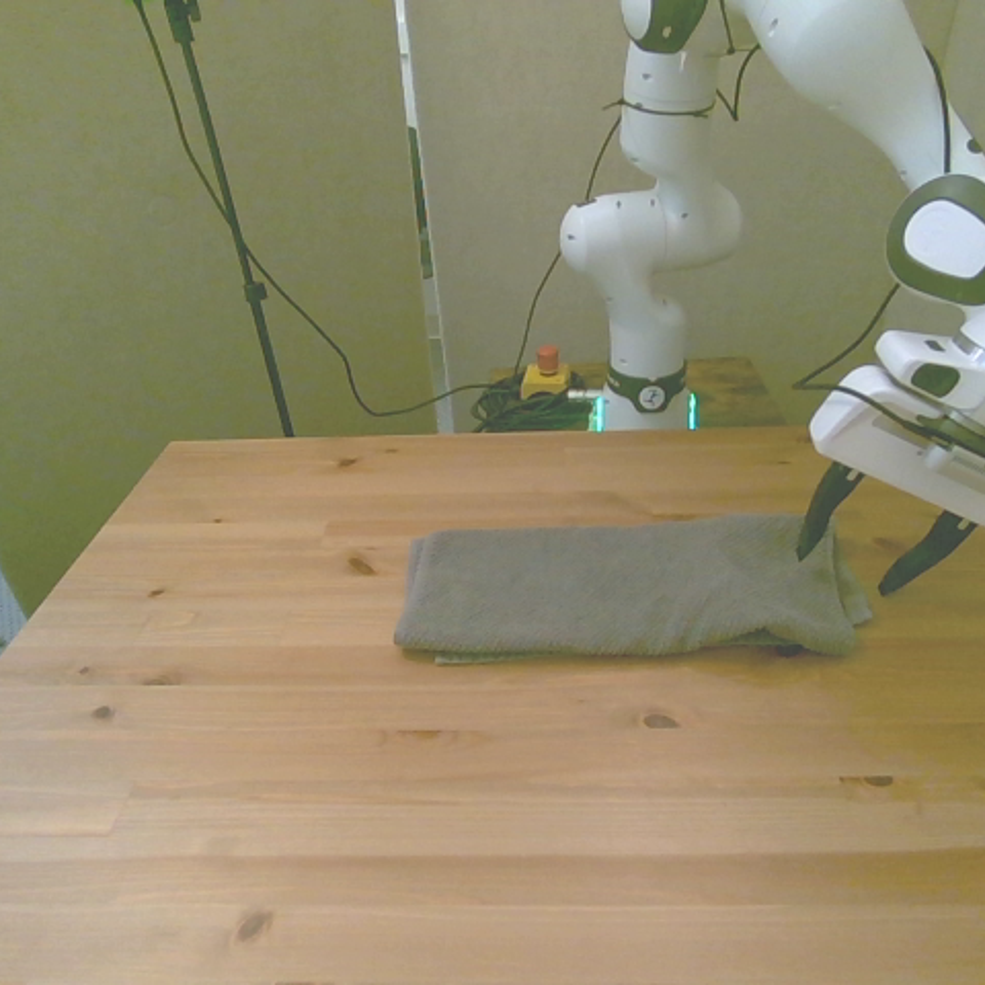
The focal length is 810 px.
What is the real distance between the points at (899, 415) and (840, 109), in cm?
29.2
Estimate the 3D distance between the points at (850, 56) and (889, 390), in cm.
29.0
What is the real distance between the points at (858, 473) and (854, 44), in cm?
35.0
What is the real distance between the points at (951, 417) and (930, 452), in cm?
3.2
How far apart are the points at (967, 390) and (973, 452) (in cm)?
6.9
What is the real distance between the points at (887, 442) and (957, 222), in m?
0.166
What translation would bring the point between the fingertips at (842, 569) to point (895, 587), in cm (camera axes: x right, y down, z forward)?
4.3, 1.5, -0.9
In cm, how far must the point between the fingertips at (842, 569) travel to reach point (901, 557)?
5.2
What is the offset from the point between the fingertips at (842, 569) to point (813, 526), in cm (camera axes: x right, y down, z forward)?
-3.6, -3.9, -2.9
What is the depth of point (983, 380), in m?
0.580
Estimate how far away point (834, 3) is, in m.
0.647
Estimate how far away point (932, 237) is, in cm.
59.6
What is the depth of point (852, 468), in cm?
65.4
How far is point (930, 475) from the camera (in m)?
0.642
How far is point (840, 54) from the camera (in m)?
0.664
